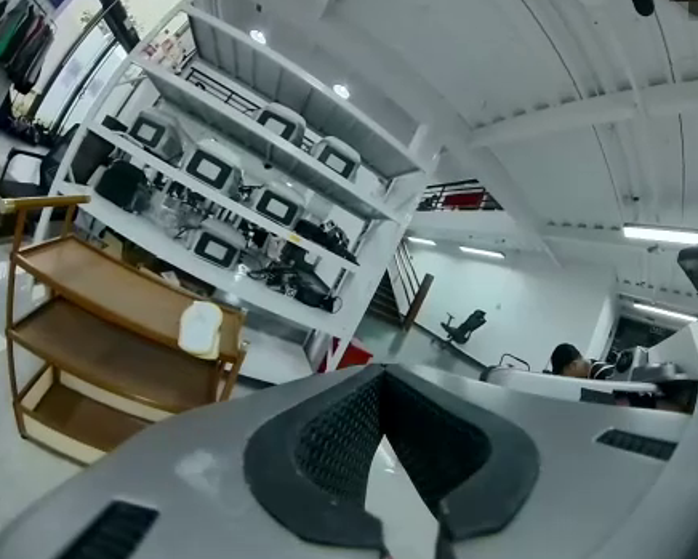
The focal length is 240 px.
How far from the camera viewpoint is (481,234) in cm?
464.3

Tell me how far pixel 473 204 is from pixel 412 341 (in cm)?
324.7

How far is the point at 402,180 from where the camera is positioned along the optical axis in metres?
1.944

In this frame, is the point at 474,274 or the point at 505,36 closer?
the point at 505,36

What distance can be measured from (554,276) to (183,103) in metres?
5.458

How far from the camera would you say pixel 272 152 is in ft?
4.848

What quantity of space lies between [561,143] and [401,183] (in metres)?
1.607

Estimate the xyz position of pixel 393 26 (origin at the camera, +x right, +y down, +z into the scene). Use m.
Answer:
(0.295, -2.044, 1.320)

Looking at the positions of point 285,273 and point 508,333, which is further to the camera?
point 508,333

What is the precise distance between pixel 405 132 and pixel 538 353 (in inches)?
157.26

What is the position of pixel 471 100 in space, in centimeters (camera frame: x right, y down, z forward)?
(111.2, -165.9, 169.6)

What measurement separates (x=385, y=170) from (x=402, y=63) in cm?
108.8

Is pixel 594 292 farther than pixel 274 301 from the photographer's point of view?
Yes

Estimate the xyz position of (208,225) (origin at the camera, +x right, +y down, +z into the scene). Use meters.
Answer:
(-0.821, -0.296, 1.308)

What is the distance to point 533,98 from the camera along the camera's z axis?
50.66 inches

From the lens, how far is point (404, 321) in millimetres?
4794

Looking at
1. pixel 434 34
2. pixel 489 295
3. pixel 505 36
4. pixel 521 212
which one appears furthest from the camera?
pixel 489 295

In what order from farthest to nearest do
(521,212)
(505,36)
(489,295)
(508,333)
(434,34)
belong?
1. (489,295)
2. (508,333)
3. (521,212)
4. (434,34)
5. (505,36)

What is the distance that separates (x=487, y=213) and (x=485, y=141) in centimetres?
259.0

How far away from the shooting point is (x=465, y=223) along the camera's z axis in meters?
4.498

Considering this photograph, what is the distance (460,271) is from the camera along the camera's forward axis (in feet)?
17.124

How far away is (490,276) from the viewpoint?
456.9 centimetres

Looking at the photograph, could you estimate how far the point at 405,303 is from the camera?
5.232 metres
